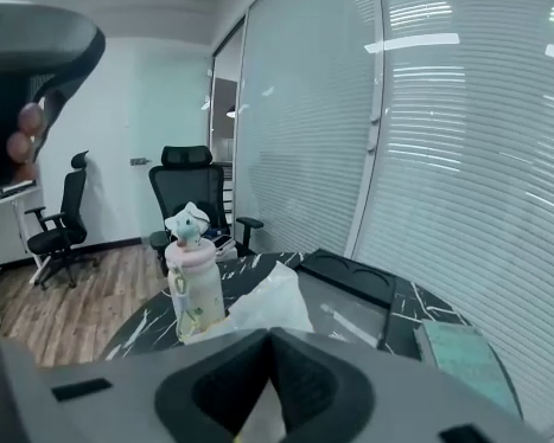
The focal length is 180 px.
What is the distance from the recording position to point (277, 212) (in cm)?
102.7

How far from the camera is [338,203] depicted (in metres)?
0.698

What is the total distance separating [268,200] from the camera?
107.9 centimetres

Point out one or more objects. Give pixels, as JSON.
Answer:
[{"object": "bag", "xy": [274, 293]}]

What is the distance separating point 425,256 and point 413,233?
76mm

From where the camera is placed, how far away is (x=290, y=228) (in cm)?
95.2

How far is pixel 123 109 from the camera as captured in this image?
4.576 ft

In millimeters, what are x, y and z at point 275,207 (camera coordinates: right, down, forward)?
(-6, -80, 1034)

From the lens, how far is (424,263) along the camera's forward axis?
1.464 feet

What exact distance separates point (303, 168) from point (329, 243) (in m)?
0.366

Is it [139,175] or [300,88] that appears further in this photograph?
[139,175]

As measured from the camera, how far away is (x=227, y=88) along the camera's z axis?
6.362 ft

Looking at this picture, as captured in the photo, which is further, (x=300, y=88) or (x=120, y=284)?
(x=120, y=284)

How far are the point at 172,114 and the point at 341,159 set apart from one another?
79.37 inches

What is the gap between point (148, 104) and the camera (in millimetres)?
1527

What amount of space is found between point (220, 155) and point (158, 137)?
76.8 cm

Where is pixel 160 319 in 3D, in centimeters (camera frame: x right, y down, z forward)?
(-21.7, 18.0, 26.5)

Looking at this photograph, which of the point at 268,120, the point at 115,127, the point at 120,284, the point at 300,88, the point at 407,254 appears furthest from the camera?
the point at 115,127
